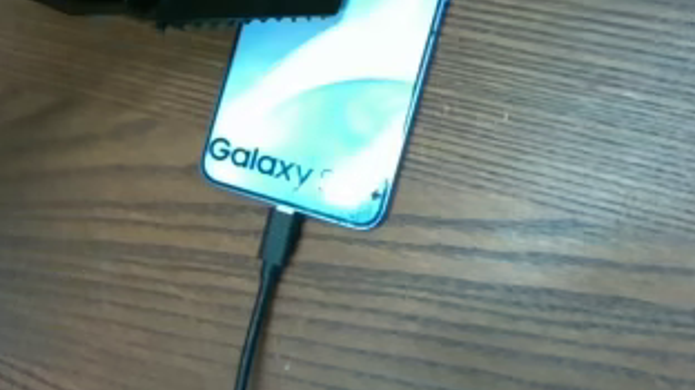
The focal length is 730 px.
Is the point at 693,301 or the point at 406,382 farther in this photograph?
the point at 406,382

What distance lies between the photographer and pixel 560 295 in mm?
250

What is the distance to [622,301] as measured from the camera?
0.798 ft

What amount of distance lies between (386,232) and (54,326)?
6.20 inches

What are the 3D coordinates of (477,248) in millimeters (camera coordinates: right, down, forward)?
(47, 19, 261)

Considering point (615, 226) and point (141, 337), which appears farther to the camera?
point (141, 337)

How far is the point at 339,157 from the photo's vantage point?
0.890 ft

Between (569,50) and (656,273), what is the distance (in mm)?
82

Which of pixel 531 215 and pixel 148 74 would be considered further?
pixel 148 74

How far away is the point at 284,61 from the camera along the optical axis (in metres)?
0.282

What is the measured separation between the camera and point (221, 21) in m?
0.225

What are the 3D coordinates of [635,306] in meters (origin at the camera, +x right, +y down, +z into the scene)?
(0.097, 0.037, 0.242)

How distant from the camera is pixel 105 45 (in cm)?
32.1

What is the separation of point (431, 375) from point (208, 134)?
0.127 meters

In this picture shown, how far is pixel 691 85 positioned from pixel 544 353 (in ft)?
0.341

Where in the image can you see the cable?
(248,362)

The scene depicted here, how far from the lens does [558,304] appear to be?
25.0 cm

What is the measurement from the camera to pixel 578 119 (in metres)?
0.251
